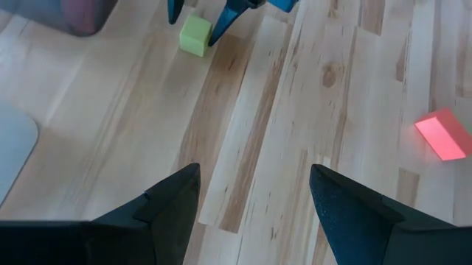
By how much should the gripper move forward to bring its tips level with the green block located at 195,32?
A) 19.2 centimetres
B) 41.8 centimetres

A)

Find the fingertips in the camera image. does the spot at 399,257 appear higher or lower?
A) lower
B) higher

A)

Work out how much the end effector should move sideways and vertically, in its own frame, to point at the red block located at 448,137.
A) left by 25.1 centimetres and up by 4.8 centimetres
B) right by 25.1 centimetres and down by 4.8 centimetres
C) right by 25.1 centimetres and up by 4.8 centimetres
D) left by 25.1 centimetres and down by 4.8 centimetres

B)

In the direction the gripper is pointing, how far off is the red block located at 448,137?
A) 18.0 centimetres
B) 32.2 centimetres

A)

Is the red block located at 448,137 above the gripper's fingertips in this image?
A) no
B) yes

B)

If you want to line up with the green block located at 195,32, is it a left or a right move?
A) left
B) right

A)

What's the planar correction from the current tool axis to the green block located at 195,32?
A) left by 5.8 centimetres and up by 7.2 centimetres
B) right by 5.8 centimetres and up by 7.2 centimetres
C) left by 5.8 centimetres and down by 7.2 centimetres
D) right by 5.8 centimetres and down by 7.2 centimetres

A)

